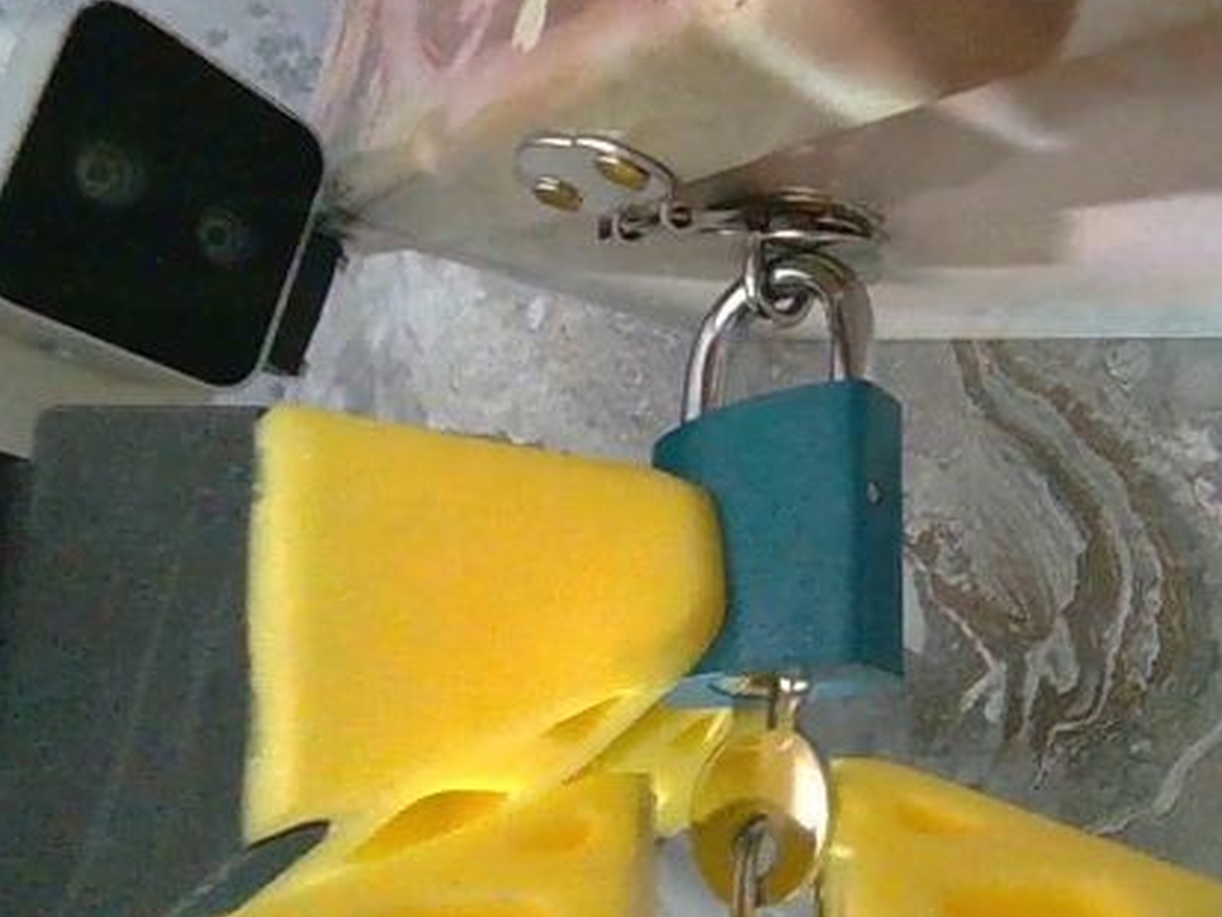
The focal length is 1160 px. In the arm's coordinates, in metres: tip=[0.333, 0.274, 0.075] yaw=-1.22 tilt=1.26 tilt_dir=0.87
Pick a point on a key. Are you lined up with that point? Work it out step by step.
Key: pixel (764, 811)
Going straight down, the gripper lands at: (741, 826)
Gap right in the image ≈ 0.002 m
Gap up in the image ≈ 0.000 m
Image right, in the arm's axes = (cos(yaw), sin(yaw)) = (cos(-1.22), sin(-1.22)) = (0.344, -0.939)
Image up, in the arm's axes = (-sin(yaw), cos(yaw)) = (0.939, 0.344)
Move = gap right × image right + gap up × image up = 0.002 × (0.344, -0.939) + 0.000 × (0.939, 0.344) = (0.001, -0.002) m
Goal = tip + move = (0.333, 0.274) + (0.001, -0.002) = (0.334, 0.272) m
Distance to move = √(0.001² + (-0.002)²) = 0.002 m
Lined up (within 0.02 m)? 0.002 < 0.02, so yes
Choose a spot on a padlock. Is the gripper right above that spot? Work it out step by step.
Padlock: pixel (794, 530)
Going straight down, the gripper lands at: (741, 826)
Gap right in the image ≈ 0.012 m
Gap up in the image ≈ 0.020 m
Image right, in the arm's axes = (cos(yaw), sin(yaw)) = (cos(-1.22), sin(-1.22)) = (0.344, -0.939)
Image up, in the arm's axes = (-sin(yaw), cos(yaw)) = (0.939, 0.344)
Move = gap right × image right + gap up × image up = 0.012 × (0.344, -0.939) + 0.020 × (0.939, 0.344) = (0.023, -0.004) m
Goal = tip + move = (0.333, 0.274) + (0.023, -0.004) = (0.356, 0.270) m
Distance to move = √(0.023² + (-0.004)²) = 0.023 m
Lined up (within 0.02 m)? 0.023 ≥ 0.02, so no
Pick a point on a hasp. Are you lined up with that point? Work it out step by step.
Hasp: pixel (755, 217)
Going straight down, the gripper lands at: (741, 826)
Gap right in the image ≈ 0.013 m
Gap up in the image ≈ 0.051 m
Image right, in the arm's axes = (cos(yaw), sin(yaw)) = (cos(-1.22), sin(-1.22)) = (0.344, -0.939)
Image up, in the arm's axes = (-sin(yaw), cos(yaw)) = (0.939, 0.344)
Move = gap right × image right + gap up × image up = 0.013 × (0.344, -0.939) + 0.051 × (0.939, 0.344) = (0.052, 0.005) m
Goal = tip + move = (0.333, 0.274) + (0.052, 0.005) = (0.385, 0.279) m
Distance to move = √(0.052² + 0.005²) = 0.052 m
Lined up (within 0.02 m)? 0.052 ≥ 0.02, so no
